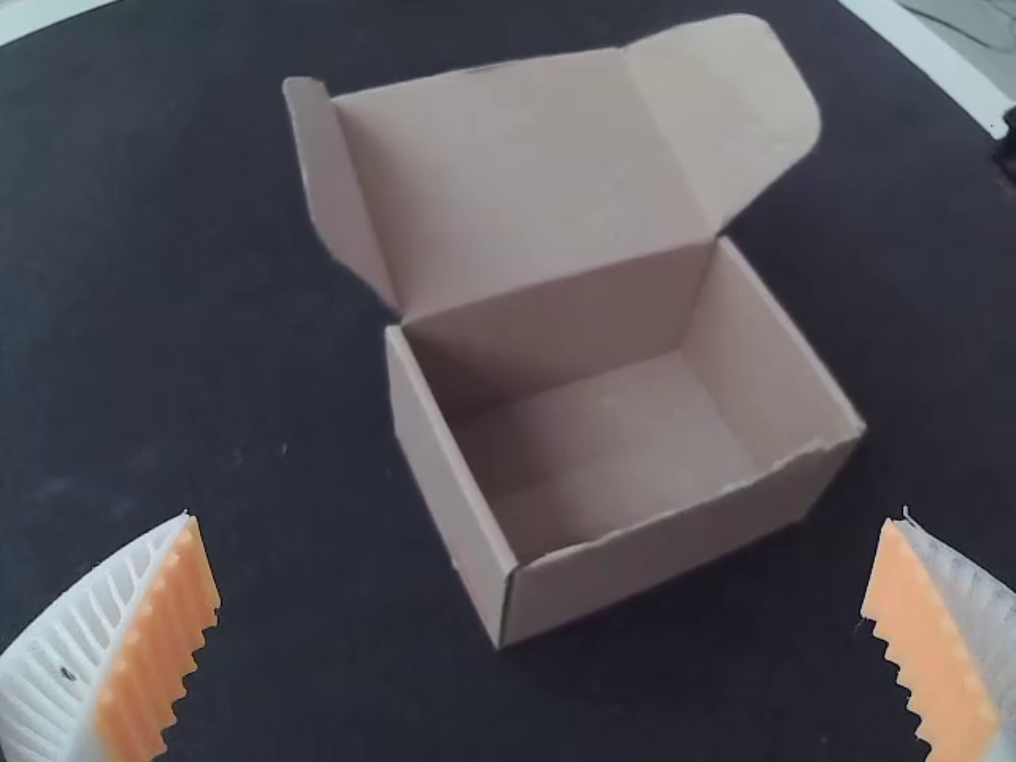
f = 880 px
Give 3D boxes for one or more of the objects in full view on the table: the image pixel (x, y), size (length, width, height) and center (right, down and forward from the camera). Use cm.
1. open cardboard box: [597, 399], [23.9, 22.5, 16.8], [3.4, -4.0, 39.9] cm

